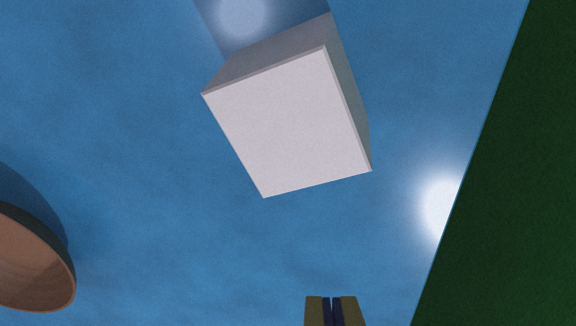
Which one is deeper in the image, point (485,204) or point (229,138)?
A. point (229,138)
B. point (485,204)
B
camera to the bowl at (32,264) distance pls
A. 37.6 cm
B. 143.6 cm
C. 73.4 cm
A
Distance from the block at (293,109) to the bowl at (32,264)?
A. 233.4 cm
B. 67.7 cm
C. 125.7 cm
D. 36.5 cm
D
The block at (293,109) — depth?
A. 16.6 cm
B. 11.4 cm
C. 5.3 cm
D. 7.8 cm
A
